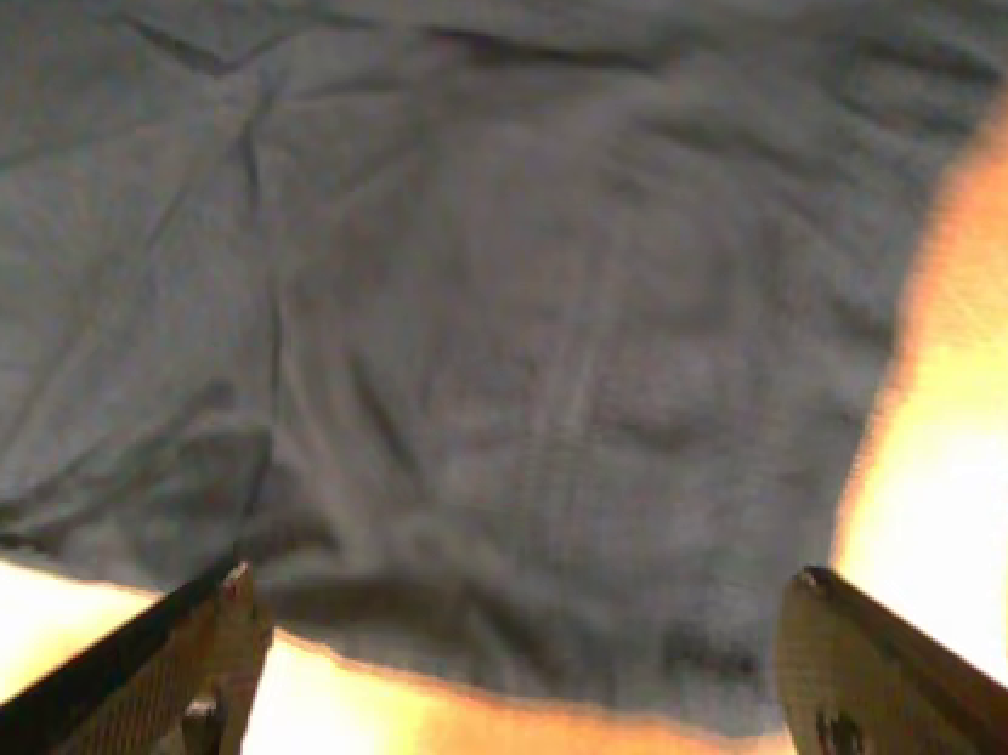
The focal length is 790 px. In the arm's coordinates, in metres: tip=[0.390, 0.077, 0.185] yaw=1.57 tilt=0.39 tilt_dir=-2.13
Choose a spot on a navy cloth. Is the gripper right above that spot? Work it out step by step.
Navy cloth: at (397, 185)
Where the gripper would land: (704, 296)
Gap right in the picture ≈ -0.119 m
Gap up in the picture ≈ 0.035 m
Picture right, in the arm's axes = (cos(yaw), sin(yaw)) = (cos(1.57), sin(1.57)) = (0.001, 1.000)
Picture up, in the arm's axes = (-sin(yaw), cos(yaw)) = (-1.000, 0.001)
Move = gap right × picture right + gap up × picture up = -0.119 × (0.001, 1.000) + 0.035 × (-1.000, 0.001) = (-0.035, -0.119) m
Target = tip + move = (0.390, 0.077) + (-0.035, -0.119) = (0.355, -0.042) m
Distance to move = √((-0.035)² + (-0.119)²) = 0.124 m
Lined up (within 0.02 m)? 0.124 ≥ 0.02, so no
